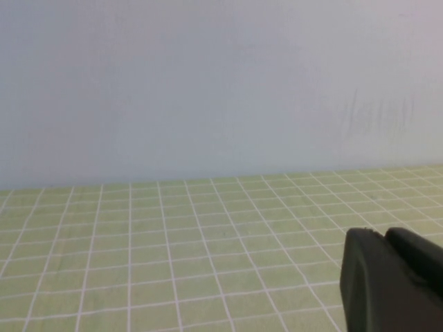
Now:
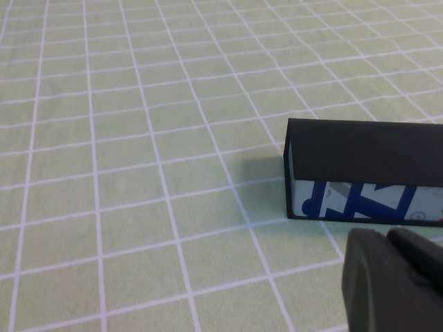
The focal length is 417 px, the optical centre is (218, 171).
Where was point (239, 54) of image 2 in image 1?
[270, 268]
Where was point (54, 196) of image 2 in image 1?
out of view
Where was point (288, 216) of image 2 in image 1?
out of view
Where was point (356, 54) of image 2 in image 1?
hidden
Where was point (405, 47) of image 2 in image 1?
hidden
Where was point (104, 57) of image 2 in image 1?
[145, 267]
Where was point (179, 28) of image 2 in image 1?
[214, 237]
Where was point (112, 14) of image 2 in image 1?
[154, 222]
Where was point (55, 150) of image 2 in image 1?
out of view
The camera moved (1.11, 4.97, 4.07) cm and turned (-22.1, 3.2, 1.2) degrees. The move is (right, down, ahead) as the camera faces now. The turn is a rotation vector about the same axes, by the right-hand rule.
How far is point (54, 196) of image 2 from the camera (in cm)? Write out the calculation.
Same point in image 1: out of view, so can't triangulate
Depth by eye: about 32.3 cm
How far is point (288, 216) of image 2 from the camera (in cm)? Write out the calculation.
Same point in image 1: out of view, so can't triangulate
Depth by eye: about 30.2 cm
